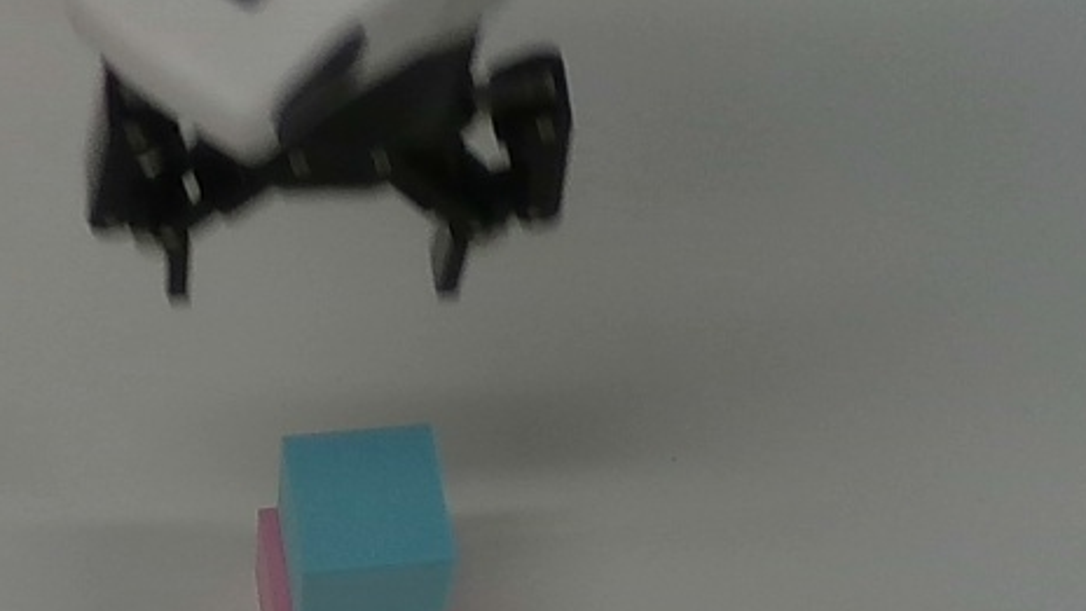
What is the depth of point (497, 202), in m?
0.671
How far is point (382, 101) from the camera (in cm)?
57.5
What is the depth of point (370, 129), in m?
0.585
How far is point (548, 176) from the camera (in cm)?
65.2
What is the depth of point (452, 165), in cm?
65.6
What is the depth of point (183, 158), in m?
0.661
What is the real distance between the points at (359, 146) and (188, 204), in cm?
8.1
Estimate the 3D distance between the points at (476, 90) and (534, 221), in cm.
5.7
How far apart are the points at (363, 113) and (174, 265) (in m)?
0.123
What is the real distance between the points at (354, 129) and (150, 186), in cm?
9.9
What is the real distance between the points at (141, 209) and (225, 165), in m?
0.030
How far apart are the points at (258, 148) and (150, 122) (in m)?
0.035
